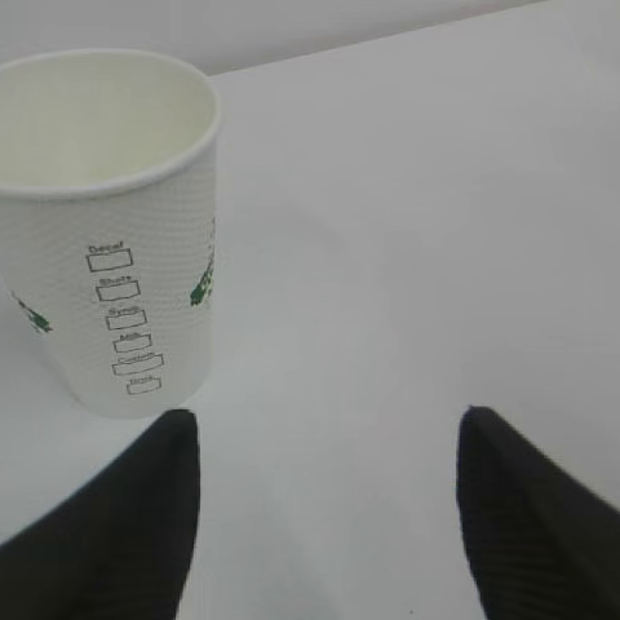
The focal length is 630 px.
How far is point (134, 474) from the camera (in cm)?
9.2
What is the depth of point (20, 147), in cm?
22.1
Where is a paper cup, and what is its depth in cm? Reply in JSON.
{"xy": [98, 233], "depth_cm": 17.6}
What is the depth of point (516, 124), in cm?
43.3
